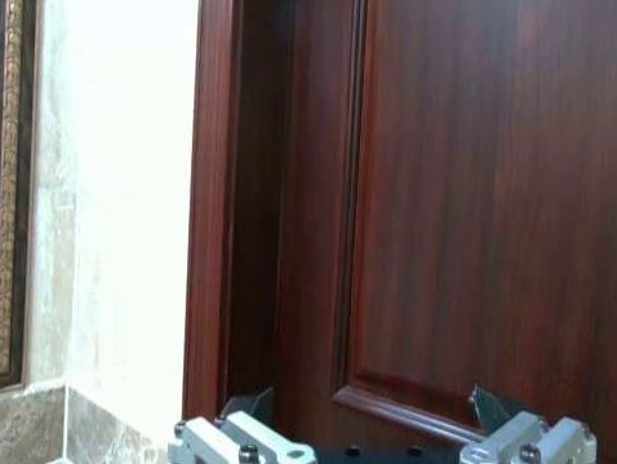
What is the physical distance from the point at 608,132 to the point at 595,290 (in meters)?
0.125

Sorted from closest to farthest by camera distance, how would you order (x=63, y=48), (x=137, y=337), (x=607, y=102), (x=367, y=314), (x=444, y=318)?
(x=607, y=102) < (x=444, y=318) < (x=367, y=314) < (x=137, y=337) < (x=63, y=48)

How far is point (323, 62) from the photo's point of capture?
65.4cm

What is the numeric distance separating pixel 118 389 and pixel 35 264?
0.244 meters

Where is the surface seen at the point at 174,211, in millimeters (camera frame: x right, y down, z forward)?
(-214, -25, 714)

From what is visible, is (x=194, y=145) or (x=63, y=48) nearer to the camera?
(x=194, y=145)

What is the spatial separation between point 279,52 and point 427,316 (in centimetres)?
38.1

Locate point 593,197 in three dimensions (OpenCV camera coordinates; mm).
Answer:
(305, -29, 418)

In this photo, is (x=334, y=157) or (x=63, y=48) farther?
(x=63, y=48)

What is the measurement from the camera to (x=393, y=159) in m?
0.574

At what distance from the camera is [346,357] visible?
0.610 metres

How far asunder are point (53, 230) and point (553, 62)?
893 mm

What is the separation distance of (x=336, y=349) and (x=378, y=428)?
0.106 meters

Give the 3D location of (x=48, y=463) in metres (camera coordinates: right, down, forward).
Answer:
(-0.505, 0.340, 0.859)

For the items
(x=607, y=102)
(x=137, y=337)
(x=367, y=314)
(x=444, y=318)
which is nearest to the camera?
(x=607, y=102)

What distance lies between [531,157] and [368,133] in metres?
0.222

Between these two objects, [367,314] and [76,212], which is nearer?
[367,314]

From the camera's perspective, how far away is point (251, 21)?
636 mm

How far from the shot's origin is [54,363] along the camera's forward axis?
87.7 cm

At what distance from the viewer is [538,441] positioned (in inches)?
5.46

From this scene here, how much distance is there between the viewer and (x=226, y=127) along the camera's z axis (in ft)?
2.021

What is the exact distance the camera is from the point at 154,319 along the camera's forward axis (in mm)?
734

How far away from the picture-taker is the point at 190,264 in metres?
0.644
